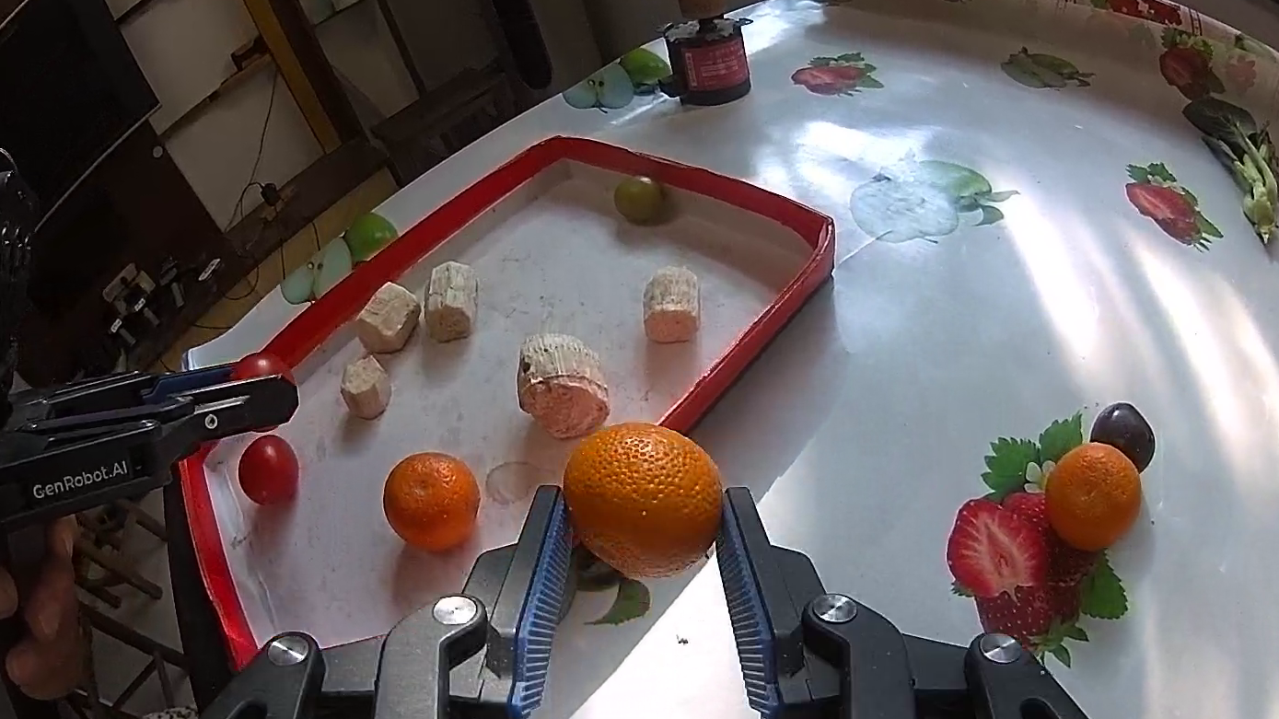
- Which is further into the scene, the dark plum or the large orange?
= dark plum
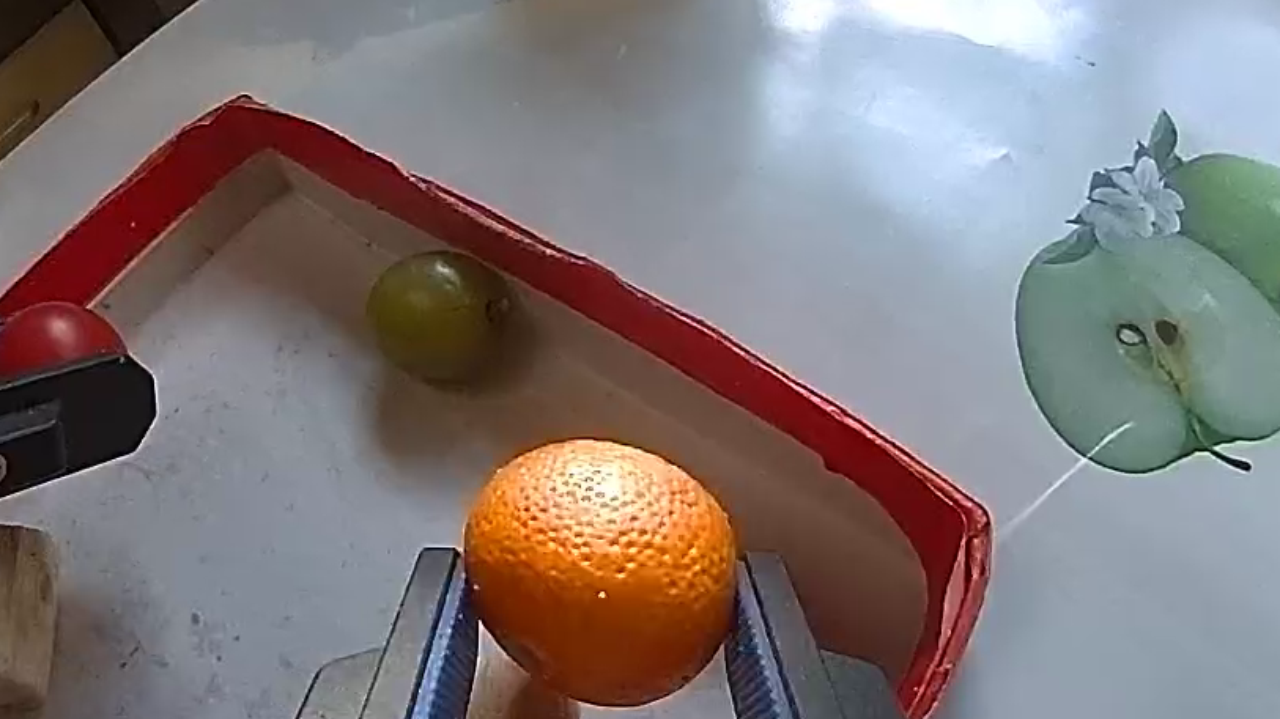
- Which is further into the scene, the orange or the worktop?
= worktop
